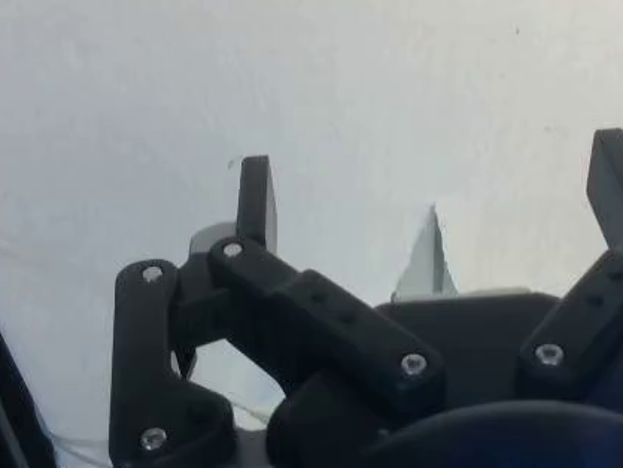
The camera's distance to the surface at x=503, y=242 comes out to 28 inches.
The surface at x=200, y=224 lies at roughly 28 inches from the camera.
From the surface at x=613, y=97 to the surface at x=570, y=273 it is 7 inches.
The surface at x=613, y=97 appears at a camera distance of 25 inches.
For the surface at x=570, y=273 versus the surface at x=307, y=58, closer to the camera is the surface at x=307, y=58.
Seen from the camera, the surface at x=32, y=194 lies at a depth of 27 inches.
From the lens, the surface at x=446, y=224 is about 28 inches away.
